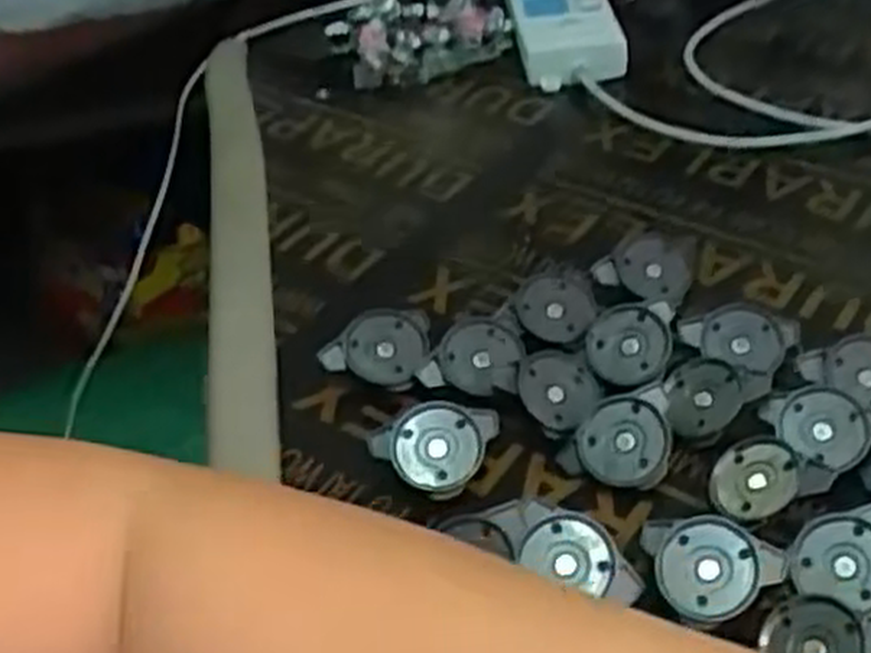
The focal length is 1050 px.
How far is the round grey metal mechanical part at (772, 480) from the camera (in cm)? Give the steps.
Endpoints: (718, 510), (816, 464)
Actual span: about 5.0 cm
Apparent span = sqrt((816 - 718)^2 + (510 - 464)^2) = 108 px
Distance from the camera = focal length * actual span / apparent span = 1050 * 5.0 / 108 = 48.6 cm
